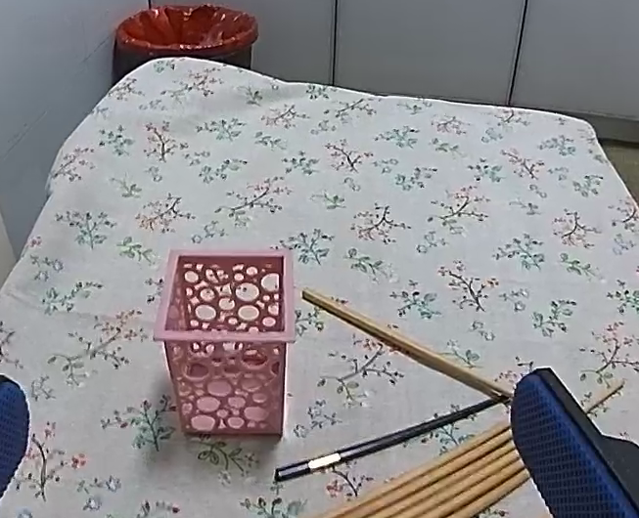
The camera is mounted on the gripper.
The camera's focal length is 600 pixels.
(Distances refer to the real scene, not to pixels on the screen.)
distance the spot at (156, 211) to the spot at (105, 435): 245mm
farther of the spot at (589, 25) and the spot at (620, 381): The spot at (589, 25)
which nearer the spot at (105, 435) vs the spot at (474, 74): The spot at (105, 435)
